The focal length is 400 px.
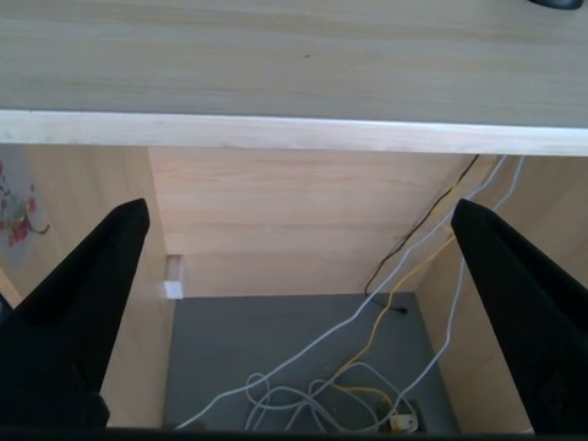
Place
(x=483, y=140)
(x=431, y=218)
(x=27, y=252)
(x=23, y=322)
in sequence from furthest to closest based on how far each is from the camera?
(x=431, y=218) > (x=27, y=252) > (x=483, y=140) > (x=23, y=322)

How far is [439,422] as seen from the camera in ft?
3.374

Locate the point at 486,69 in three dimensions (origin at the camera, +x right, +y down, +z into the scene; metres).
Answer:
(0.116, -0.091, 0.248)

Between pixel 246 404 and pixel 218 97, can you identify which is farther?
pixel 246 404

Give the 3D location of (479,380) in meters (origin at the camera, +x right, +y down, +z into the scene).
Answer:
(0.434, 0.377, 0.951)

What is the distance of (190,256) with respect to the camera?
997 millimetres

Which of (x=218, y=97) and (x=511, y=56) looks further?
(x=511, y=56)

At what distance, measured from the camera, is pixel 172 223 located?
2.962 ft

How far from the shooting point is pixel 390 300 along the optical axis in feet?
3.979

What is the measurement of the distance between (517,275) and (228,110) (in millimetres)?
140

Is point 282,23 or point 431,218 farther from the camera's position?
point 431,218

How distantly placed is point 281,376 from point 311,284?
26.8cm

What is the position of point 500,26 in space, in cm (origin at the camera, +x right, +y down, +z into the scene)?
(14.3, -13.5, 28.8)

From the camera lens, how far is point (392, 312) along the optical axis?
1.190 m

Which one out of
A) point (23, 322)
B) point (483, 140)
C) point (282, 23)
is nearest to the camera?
point (23, 322)

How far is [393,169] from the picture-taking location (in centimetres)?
87.6

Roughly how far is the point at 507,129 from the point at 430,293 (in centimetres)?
101.3

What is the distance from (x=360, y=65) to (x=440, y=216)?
81.7 cm

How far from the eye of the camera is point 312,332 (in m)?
1.122

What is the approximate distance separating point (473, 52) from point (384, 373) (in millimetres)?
978

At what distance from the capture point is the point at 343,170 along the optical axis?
2.822 feet

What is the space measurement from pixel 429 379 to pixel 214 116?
3.613 feet

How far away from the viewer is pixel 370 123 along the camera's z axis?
198mm
